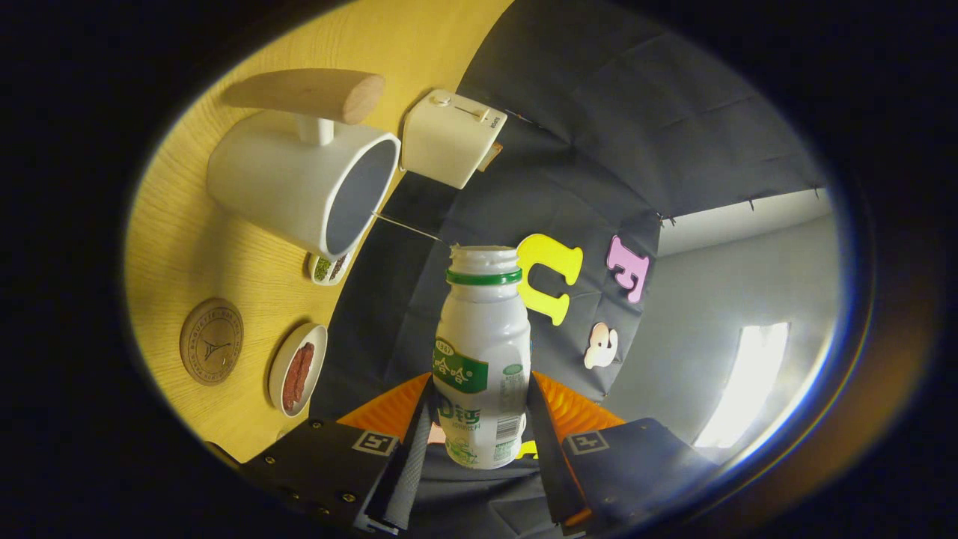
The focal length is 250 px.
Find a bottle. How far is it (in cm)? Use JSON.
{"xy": [483, 358], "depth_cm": 10.2}
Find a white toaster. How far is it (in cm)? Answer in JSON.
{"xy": [451, 138], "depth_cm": 39.4}
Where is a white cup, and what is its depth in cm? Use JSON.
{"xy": [303, 183], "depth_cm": 7.2}
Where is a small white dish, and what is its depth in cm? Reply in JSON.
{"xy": [298, 369], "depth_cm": 27.2}
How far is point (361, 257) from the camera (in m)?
0.667
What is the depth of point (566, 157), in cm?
96.5
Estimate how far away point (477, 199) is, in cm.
81.3
